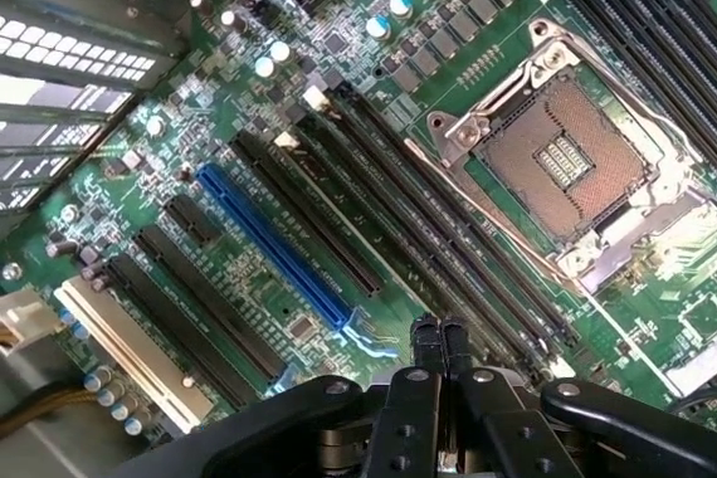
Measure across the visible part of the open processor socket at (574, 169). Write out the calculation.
True size ≈ 8.5 cm
Edge pixels: (498, 84), (638, 241)
Size in pixels = √((638 - 498)² + (241 - 84)²) = 210 px
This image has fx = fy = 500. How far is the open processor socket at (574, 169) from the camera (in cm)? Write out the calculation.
Depth = focal length × true size / size in pixels = 500 × 8.5 / 210 = 20.2 cm
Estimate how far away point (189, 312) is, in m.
0.228
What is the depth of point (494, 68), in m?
0.204
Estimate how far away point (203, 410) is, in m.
0.222
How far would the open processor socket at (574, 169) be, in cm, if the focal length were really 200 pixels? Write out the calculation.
Depth = focal length × true size / size in pixels = 200 × 8.5 / 210 = 8.1 cm
